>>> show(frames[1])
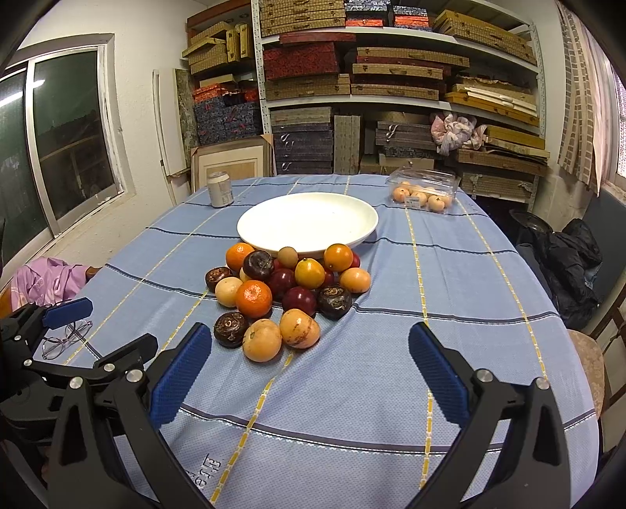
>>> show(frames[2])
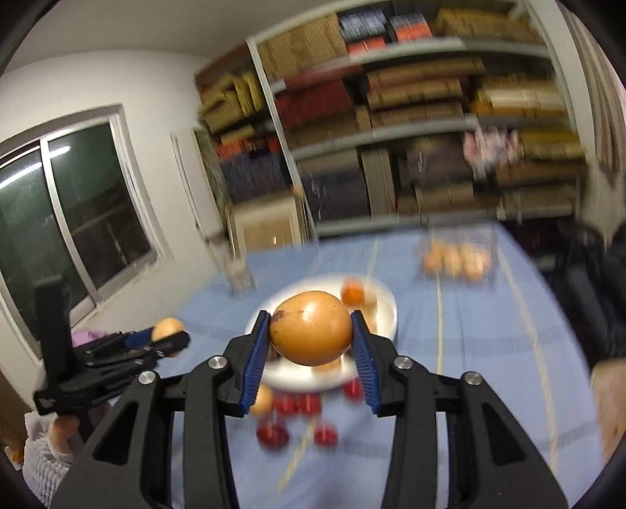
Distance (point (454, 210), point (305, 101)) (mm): 1033
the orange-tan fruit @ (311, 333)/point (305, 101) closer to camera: orange-tan fruit @ (311, 333)
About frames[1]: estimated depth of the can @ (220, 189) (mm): 591
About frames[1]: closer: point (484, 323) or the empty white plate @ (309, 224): point (484, 323)
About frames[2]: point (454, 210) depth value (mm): 1161
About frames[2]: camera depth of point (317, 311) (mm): 108
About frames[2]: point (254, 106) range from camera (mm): 1401
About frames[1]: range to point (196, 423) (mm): 172
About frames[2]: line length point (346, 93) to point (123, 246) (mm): 1603
